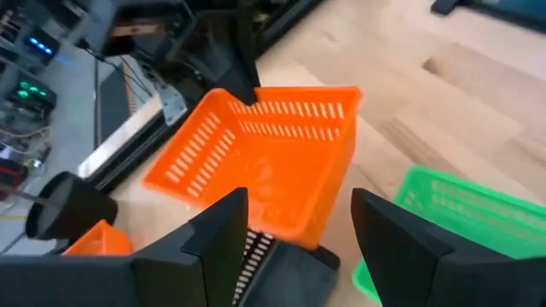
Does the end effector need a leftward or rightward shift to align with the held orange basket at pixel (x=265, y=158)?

Left

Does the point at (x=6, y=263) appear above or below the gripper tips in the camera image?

Below

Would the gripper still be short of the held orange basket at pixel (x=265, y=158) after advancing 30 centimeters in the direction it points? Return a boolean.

False

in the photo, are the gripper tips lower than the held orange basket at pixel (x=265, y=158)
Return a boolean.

True

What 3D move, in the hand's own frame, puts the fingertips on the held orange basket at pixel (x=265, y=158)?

2.0 centimeters left; 3.7 centimeters down; 15.3 centimeters forward

